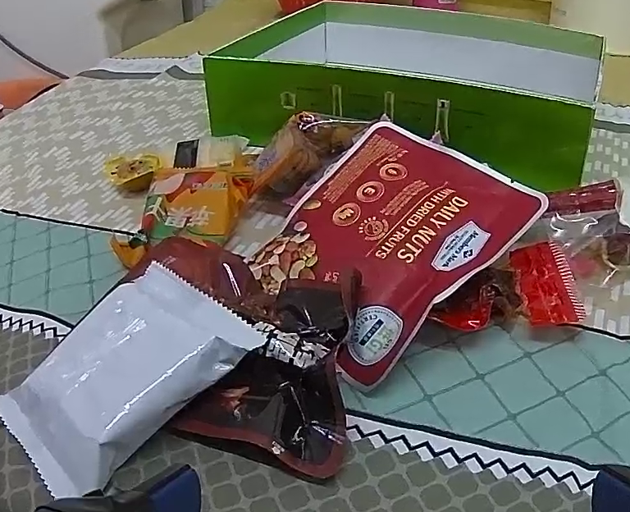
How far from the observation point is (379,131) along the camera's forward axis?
34.5cm

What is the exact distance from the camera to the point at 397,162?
12.94 inches

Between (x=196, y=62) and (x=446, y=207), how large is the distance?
0.456 meters

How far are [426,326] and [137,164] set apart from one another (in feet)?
0.788

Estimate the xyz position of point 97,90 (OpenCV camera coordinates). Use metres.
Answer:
(-0.242, -0.183, 0.626)

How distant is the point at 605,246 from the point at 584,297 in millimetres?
33

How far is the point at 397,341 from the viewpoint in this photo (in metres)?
0.260

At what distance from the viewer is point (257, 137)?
1.493 ft

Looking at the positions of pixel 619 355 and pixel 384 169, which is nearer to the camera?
pixel 619 355

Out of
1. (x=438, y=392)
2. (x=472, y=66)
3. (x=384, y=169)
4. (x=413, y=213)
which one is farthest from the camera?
(x=472, y=66)

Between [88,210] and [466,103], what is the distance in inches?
10.27

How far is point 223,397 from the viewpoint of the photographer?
0.794 ft

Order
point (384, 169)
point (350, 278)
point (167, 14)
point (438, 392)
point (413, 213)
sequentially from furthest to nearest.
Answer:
point (167, 14), point (384, 169), point (413, 213), point (350, 278), point (438, 392)

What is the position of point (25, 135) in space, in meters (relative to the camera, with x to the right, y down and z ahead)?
(-0.281, -0.120, 0.537)

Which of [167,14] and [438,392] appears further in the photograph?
[167,14]

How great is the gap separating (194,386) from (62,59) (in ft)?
2.795

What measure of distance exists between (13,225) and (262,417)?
26.9 centimetres

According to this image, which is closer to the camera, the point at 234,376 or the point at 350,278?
the point at 234,376

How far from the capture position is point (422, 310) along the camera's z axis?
261 millimetres

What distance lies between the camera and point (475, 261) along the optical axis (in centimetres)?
27.6

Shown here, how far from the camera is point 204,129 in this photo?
499 millimetres

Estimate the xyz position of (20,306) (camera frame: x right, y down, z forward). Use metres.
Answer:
(-0.171, 0.025, 0.322)

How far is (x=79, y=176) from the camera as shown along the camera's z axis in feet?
1.474
